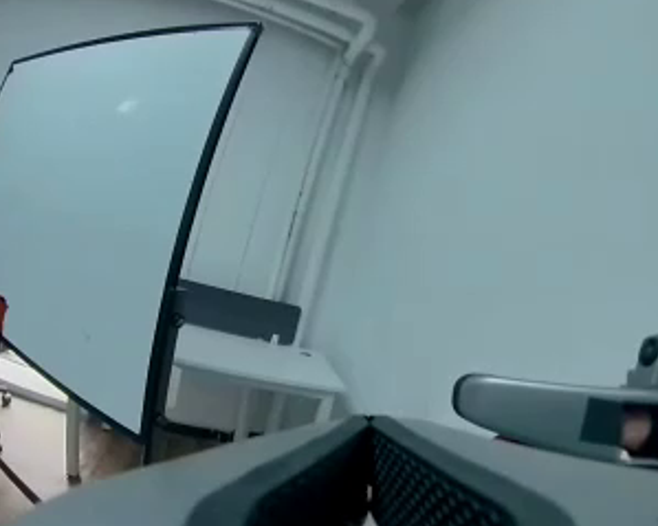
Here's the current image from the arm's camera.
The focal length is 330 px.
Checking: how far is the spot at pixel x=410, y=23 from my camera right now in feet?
7.0
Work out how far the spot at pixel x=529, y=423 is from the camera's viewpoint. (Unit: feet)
0.5
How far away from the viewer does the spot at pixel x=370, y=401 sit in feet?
4.9
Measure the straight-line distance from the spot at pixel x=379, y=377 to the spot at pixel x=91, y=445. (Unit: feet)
5.3
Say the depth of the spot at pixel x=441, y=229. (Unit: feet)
4.3
